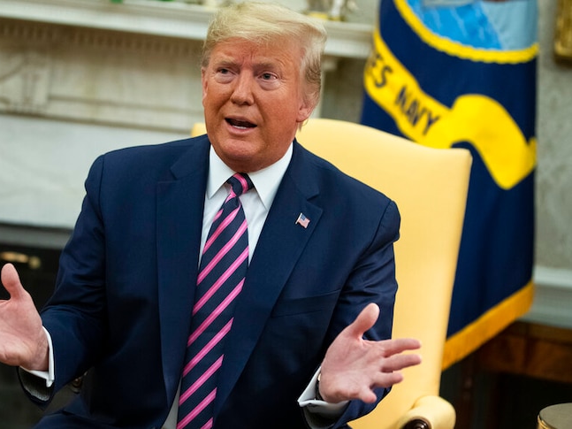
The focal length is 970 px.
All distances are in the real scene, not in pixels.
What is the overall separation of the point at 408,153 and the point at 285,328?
74 cm

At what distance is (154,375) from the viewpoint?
1905 millimetres

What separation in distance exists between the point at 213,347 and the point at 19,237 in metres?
2.56

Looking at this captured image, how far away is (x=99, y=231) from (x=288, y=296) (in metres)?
0.41

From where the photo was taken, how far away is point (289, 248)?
1920 millimetres

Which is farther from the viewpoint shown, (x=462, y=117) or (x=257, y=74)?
(x=462, y=117)

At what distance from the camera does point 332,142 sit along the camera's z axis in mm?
2472

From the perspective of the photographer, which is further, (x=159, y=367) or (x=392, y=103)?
(x=392, y=103)

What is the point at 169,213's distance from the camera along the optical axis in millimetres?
1952

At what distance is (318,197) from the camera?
202 cm

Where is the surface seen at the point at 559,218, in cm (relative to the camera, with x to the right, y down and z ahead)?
(120, 2, 428)

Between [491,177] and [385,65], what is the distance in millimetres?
585

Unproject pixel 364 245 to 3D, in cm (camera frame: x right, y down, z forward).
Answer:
(16, 6, 196)

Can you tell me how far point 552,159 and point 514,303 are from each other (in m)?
0.87

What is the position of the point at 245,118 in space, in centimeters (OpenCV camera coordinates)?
(-8, -19, 190)

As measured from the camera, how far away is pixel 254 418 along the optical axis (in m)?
1.89

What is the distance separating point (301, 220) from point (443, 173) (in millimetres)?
591

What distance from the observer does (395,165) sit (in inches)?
95.8

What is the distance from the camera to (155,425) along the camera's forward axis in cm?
188

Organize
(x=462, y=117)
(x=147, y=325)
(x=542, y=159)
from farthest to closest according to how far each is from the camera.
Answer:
1. (x=542, y=159)
2. (x=462, y=117)
3. (x=147, y=325)

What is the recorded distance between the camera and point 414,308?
2.35 meters

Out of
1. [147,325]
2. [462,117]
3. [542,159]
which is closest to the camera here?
[147,325]
